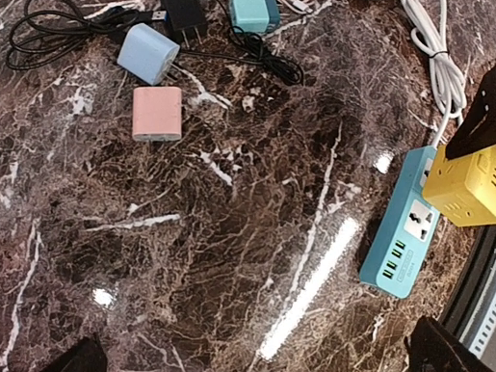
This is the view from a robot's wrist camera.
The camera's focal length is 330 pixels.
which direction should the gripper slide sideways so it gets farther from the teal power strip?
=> left
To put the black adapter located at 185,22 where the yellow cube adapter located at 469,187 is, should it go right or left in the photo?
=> right
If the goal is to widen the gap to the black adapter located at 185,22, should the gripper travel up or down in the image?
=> down
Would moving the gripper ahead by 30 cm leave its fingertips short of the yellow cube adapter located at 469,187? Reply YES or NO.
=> NO
